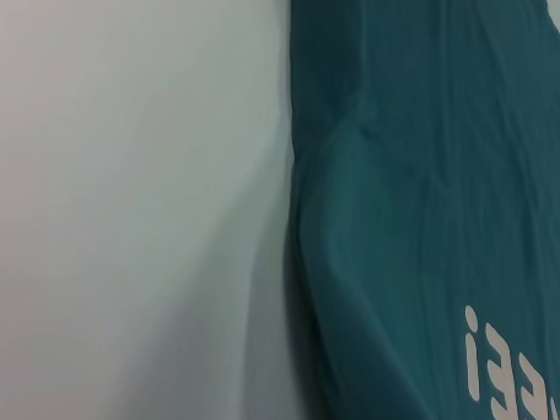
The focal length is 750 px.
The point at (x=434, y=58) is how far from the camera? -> approximately 43.6cm
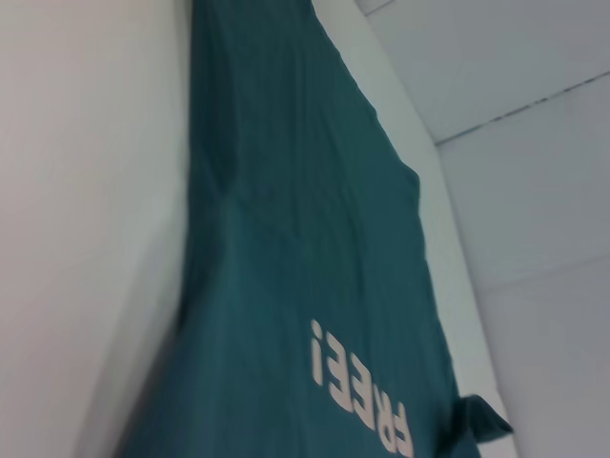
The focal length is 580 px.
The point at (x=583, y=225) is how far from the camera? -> approximately 103.4cm
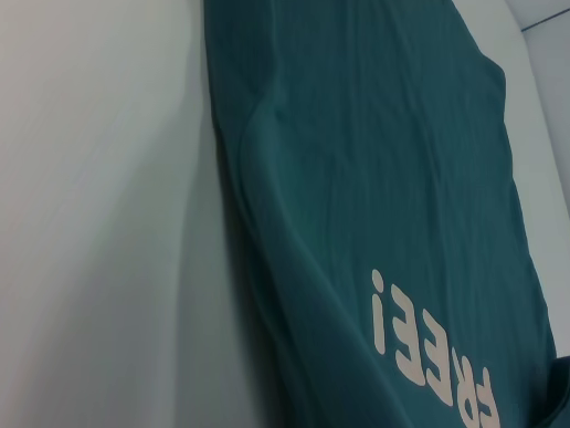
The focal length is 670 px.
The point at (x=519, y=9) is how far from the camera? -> approximately 114.6cm
